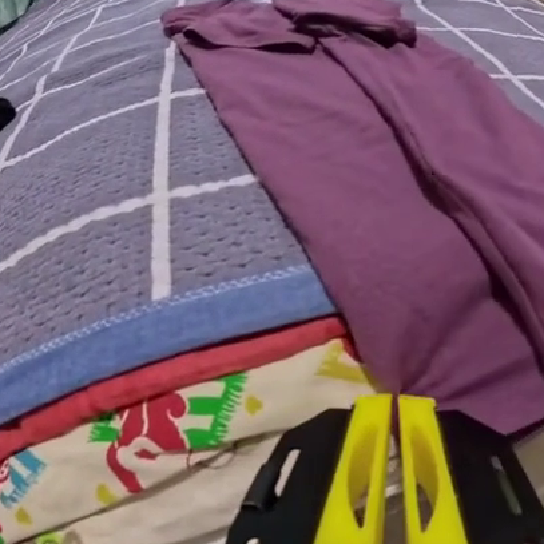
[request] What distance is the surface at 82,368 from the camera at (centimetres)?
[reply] Approximately 18.1 cm.
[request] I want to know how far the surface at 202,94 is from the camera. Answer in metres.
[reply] Approximately 0.363 m.
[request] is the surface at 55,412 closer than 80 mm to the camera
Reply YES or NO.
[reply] NO.
